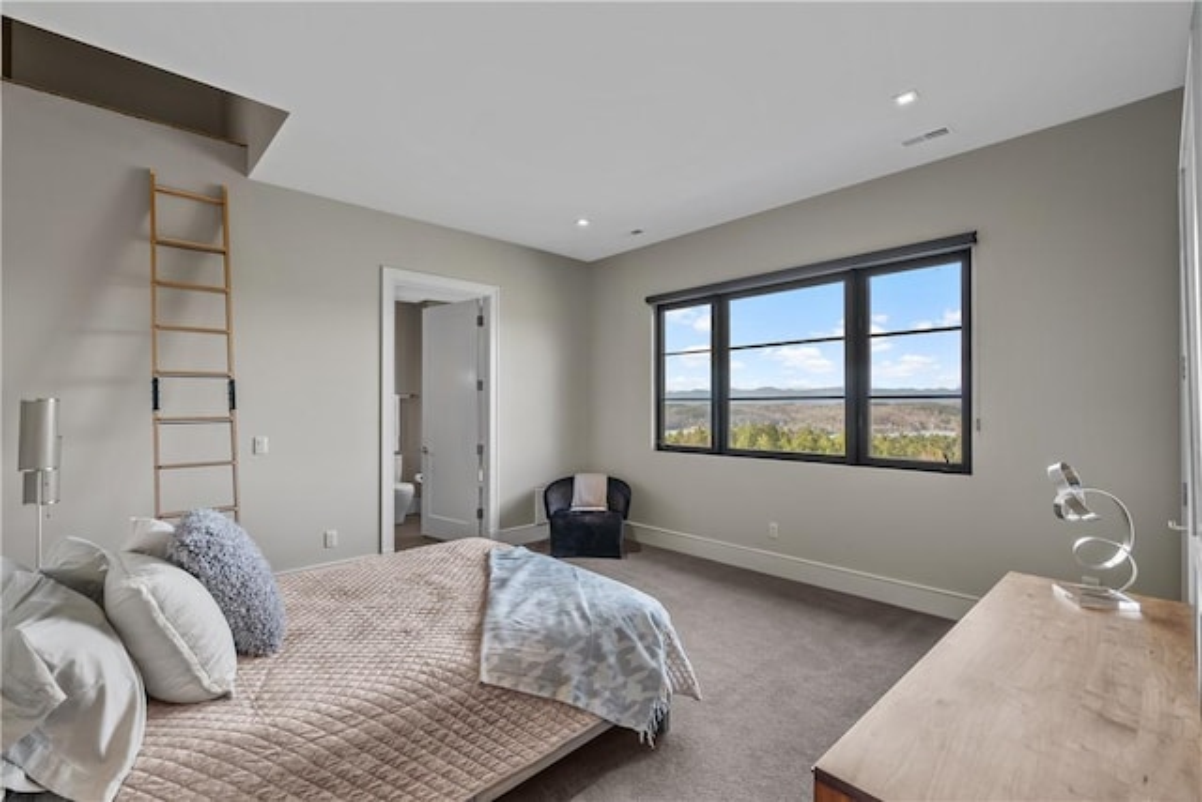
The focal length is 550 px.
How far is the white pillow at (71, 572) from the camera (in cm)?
162.3
